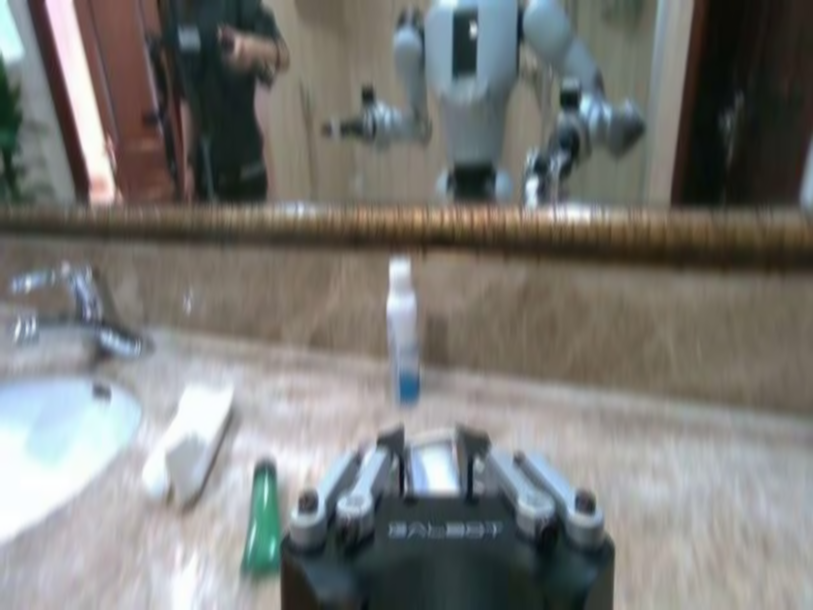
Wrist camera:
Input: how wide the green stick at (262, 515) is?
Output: 28 mm.
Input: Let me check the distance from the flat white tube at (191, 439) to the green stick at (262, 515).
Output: 107 mm.
